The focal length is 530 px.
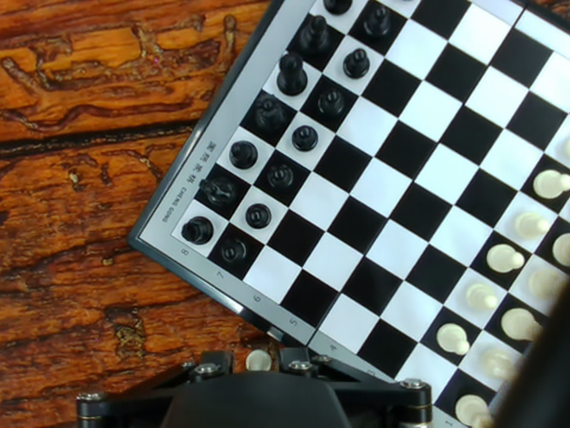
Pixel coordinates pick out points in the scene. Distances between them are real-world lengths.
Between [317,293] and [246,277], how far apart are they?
0.124 ft

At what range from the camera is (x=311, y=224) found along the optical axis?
0.278m

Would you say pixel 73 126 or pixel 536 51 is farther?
pixel 73 126

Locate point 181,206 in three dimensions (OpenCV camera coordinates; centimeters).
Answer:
(-5.5, -0.4, 28.0)

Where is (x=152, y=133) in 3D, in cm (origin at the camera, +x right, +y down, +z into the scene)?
(-7.4, -4.5, 29.7)

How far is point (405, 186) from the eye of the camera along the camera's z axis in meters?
0.276

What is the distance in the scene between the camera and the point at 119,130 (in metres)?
0.297

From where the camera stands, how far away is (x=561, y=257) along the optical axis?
0.890ft

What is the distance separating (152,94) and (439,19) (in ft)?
0.511

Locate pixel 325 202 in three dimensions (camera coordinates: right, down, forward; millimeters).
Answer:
(21, -6, 278)

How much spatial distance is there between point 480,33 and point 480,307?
0.136m

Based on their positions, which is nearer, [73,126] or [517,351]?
[517,351]

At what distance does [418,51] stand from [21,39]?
0.218 meters

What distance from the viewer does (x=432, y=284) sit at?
0.275 m

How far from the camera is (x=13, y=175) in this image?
0.299 m

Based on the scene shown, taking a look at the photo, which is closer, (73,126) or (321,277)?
(321,277)

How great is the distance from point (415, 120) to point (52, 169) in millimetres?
199

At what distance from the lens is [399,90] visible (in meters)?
0.276

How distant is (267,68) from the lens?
279 millimetres

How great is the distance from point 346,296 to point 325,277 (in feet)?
0.046

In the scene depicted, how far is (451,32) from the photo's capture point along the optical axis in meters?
0.276
